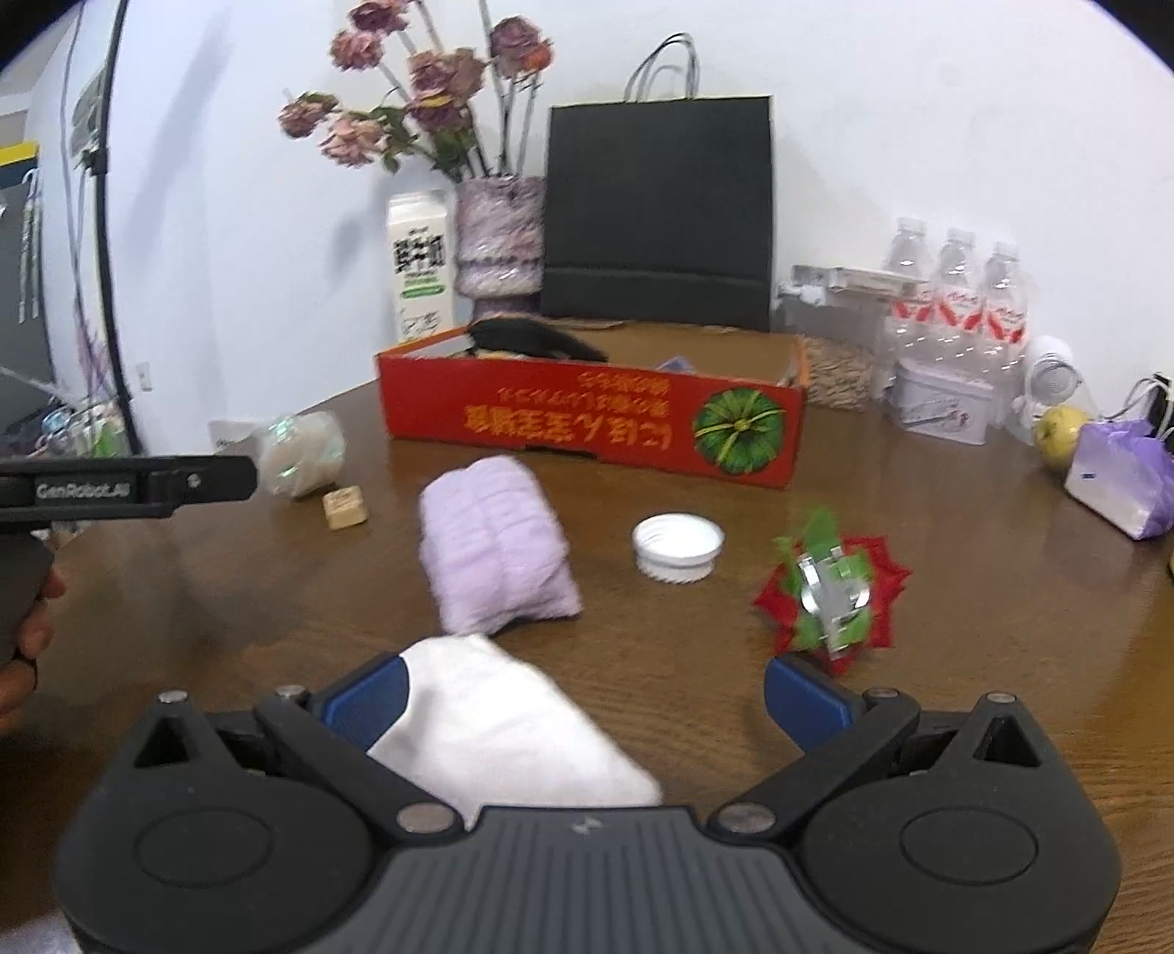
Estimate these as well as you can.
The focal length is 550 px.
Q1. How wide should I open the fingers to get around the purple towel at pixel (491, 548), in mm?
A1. About 60 millimetres.

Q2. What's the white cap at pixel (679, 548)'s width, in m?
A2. About 0.040 metres.

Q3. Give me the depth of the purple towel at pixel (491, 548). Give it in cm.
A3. About 21.2 centimetres.

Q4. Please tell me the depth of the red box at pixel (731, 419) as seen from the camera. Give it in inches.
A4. About 12.9 inches.

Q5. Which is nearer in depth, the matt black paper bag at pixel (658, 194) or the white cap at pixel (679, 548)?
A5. The white cap.

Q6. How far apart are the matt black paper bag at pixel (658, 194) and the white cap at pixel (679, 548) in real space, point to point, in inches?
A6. About 16.5 inches.

